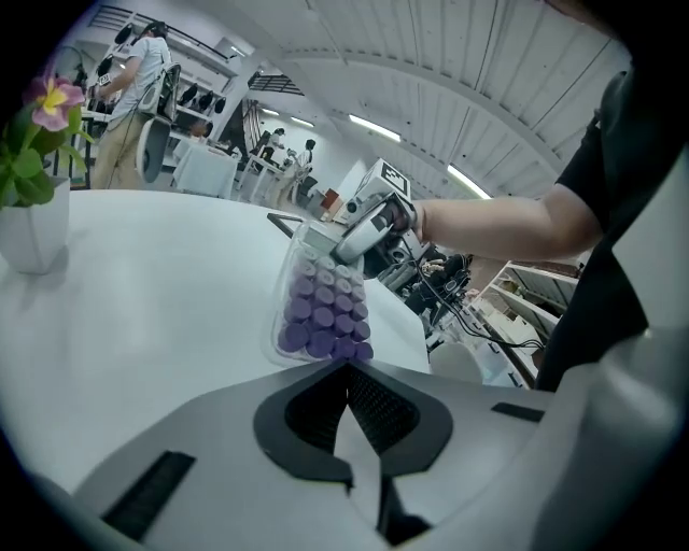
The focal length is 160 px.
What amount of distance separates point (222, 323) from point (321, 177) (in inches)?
213.47

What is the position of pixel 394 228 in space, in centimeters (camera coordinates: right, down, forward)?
(7.8, -7.3, 23.3)

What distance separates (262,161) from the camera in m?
2.434

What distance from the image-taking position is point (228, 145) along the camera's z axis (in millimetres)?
2085

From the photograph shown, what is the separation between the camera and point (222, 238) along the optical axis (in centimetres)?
23.1

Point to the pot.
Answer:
(32, 232)

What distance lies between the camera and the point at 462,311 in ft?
6.594

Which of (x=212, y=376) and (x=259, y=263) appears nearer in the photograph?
(x=212, y=376)

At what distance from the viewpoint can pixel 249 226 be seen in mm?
312

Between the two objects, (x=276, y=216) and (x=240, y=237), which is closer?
(x=240, y=237)

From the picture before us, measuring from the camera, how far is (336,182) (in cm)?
444.2

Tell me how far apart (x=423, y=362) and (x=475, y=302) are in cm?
245.4

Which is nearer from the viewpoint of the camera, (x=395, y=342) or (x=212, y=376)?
(x=212, y=376)

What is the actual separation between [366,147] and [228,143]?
3.617 meters

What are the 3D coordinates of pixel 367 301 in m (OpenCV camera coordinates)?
(0.061, 0.063, 0.398)

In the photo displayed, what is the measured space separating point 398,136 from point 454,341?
3.469 metres

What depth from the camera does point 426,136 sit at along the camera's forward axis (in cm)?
227.4

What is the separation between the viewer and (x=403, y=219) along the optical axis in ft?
0.716
